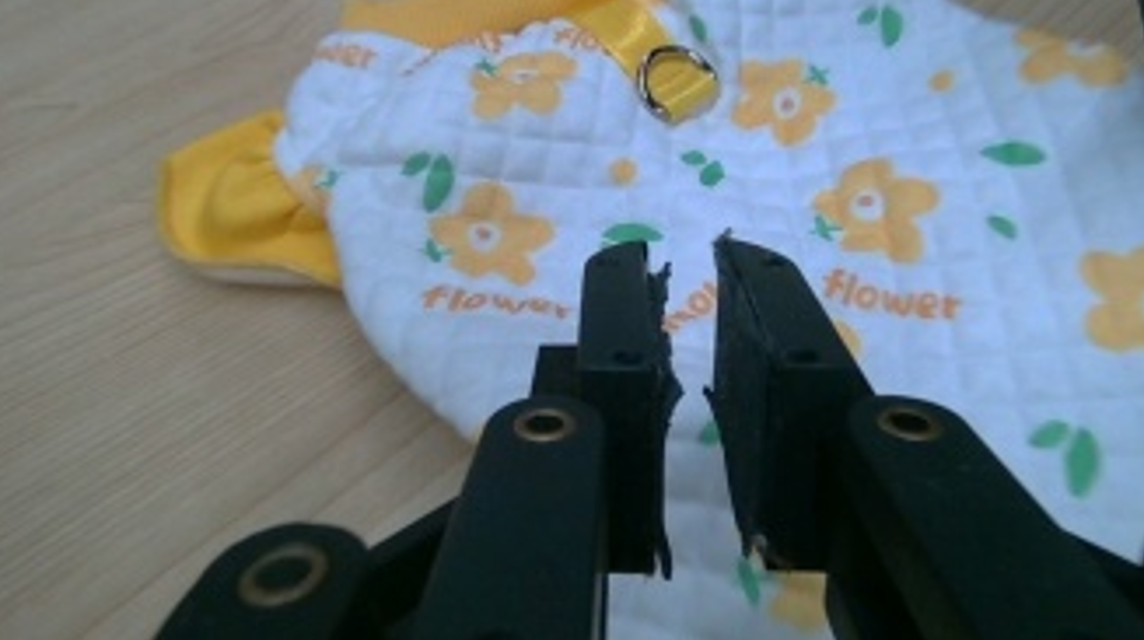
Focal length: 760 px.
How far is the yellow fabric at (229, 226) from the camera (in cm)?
19.6
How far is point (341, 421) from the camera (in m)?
0.173
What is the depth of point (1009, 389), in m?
0.159
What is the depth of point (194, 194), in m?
0.203
